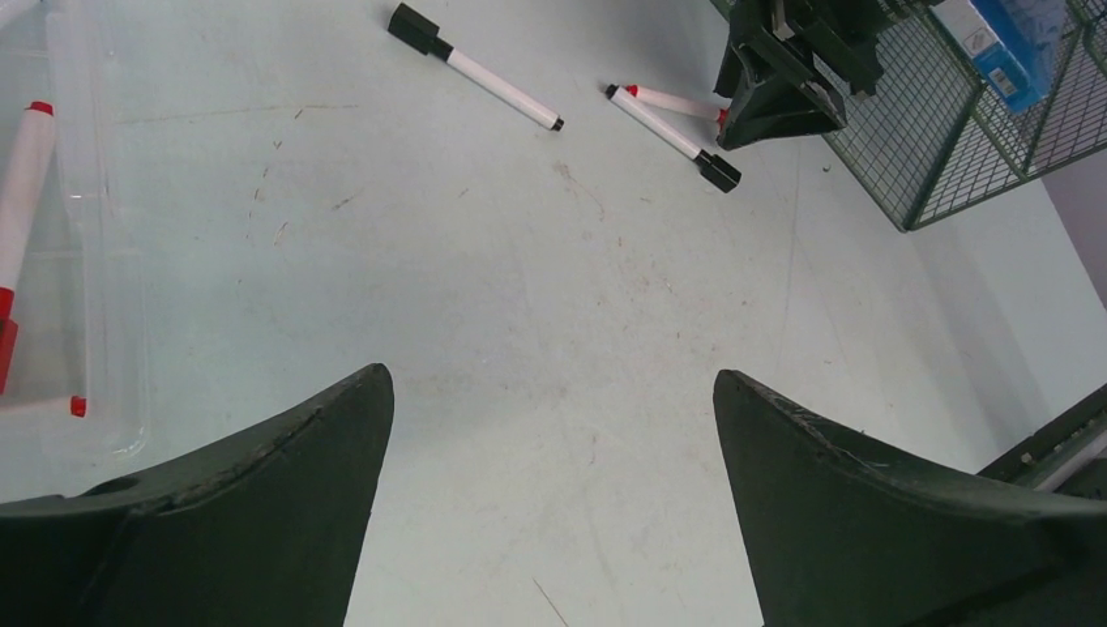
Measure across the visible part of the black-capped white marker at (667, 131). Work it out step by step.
True span ≈ 10.4 cm
Opposite edges: (610, 87), (736, 186)
Span in the image = √((736 − 610)² + (186 − 87)²) = 160 px
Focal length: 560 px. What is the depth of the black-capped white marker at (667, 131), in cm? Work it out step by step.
Distance = focal length × true span / span in the image = 560 × 10.4 / 160 = 36.4 cm
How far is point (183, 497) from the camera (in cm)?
7.0
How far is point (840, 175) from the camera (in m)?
0.44
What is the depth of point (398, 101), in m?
0.28
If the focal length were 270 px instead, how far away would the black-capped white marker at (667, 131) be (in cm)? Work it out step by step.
Distance = focal length × true span / span in the image = 270 × 10.4 / 160 = 17.6 cm
